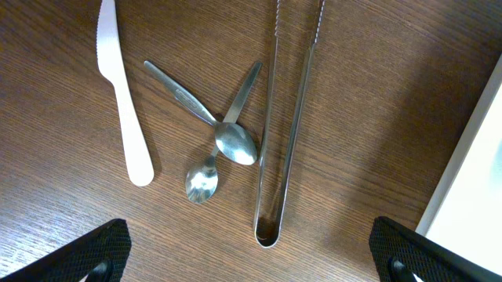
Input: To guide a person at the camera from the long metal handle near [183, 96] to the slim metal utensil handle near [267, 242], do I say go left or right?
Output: Right.
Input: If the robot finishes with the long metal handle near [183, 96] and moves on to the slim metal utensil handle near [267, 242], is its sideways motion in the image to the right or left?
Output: Right.
